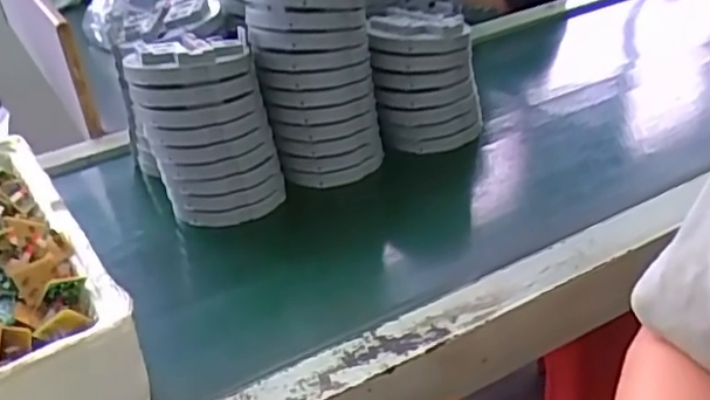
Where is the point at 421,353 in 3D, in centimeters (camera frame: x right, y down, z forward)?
(4.2, 9.8, 47.1)

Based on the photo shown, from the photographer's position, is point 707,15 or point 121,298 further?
point 707,15

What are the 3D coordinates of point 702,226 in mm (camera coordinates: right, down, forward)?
(174, 13, 375)

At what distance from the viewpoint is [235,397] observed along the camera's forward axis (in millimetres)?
443

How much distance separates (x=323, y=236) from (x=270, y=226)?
5.5 cm

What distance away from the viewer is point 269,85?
0.632 metres

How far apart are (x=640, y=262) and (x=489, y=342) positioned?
142mm

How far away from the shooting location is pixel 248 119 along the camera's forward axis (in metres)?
0.602

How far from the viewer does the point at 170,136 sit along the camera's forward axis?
0.581 m

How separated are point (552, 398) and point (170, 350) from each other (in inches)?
26.29

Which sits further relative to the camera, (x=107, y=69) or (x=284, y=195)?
(x=107, y=69)

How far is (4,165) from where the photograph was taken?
0.615 m

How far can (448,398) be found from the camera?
507 mm

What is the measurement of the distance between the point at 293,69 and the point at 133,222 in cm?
20.3

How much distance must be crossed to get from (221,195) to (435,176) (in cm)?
22.7

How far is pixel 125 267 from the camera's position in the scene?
0.599 meters

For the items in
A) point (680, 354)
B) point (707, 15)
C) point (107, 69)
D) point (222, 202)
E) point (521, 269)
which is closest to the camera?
point (680, 354)

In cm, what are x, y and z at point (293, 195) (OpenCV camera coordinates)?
(-5.8, -0.4, 68.7)

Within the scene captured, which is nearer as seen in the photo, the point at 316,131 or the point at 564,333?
the point at 564,333

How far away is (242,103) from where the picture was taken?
59.3cm

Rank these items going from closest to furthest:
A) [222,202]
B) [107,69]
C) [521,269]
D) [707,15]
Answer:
[521,269], [222,202], [107,69], [707,15]

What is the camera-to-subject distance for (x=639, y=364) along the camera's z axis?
1.418ft

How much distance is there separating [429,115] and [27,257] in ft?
1.280
